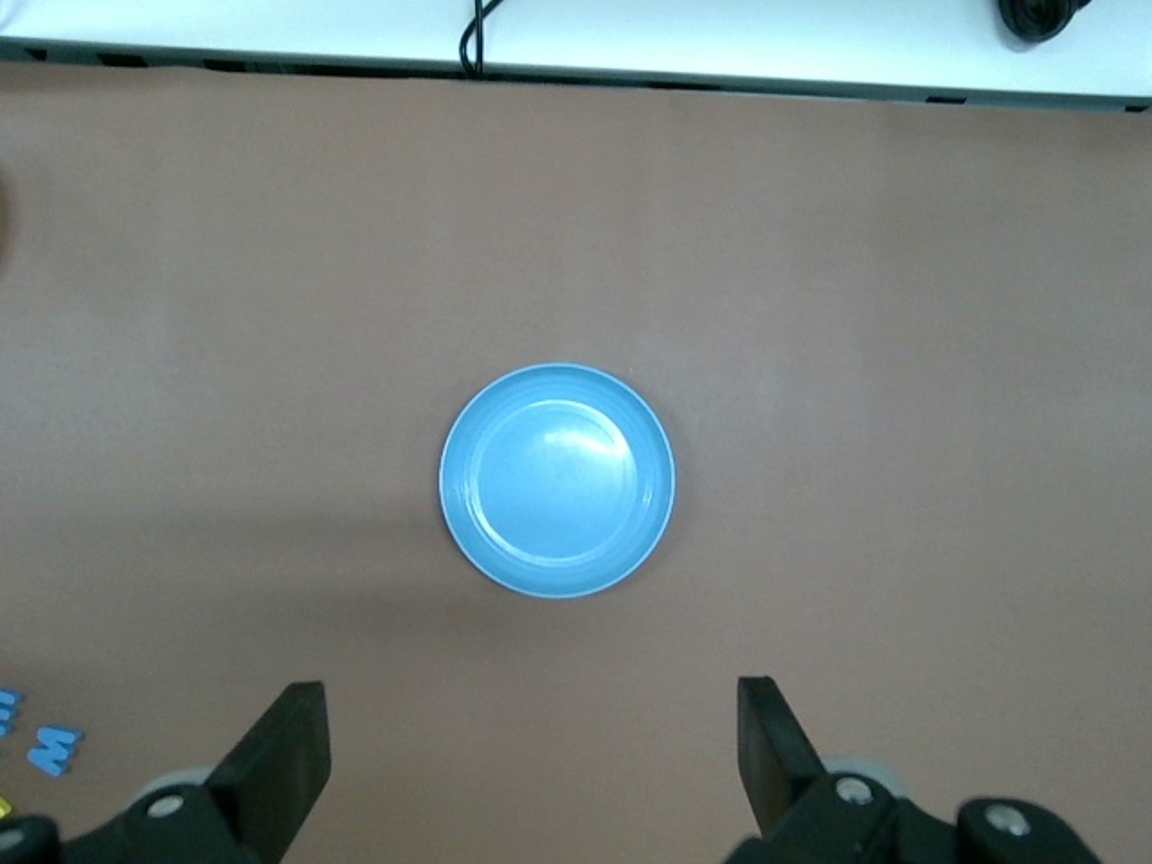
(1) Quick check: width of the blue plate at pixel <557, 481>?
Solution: Around 0.200 metres, I'd say.
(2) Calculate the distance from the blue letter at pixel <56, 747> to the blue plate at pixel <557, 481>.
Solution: 0.487 metres
